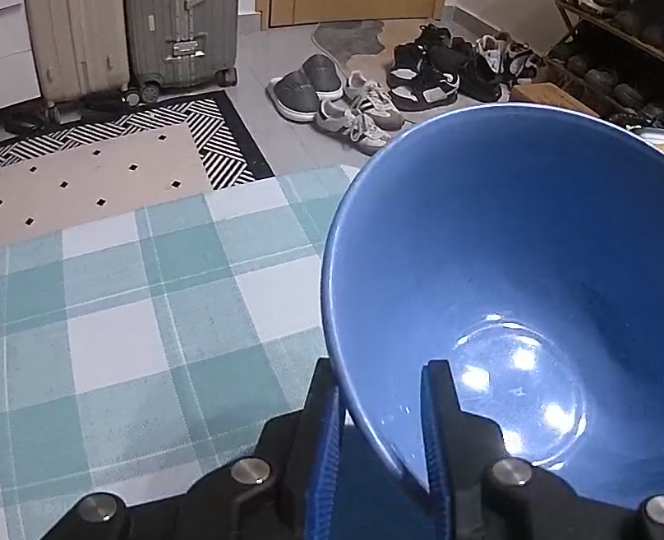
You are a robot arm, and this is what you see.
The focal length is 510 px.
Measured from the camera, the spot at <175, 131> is 1.702 metres away.
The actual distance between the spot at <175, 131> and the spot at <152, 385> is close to 1.454 metres.
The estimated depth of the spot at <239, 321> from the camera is 0.496 metres.
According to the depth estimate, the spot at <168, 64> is 1.726 metres from the camera.
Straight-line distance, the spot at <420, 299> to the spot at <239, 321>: 0.319 metres.
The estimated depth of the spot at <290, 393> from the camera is 0.447 metres.
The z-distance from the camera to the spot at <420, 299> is 0.207 metres.
